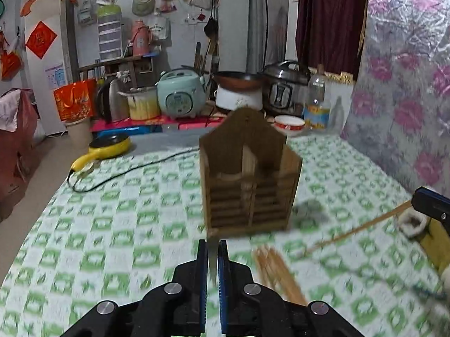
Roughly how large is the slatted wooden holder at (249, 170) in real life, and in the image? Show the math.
True size ≈ 20.0 cm
Edges: (244, 108), (258, 232)
Apparent size = √((258 - 244)² + (232 - 108)²) = 125 px
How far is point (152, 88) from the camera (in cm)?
88.6
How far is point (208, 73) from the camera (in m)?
0.924
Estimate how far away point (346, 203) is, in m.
0.418
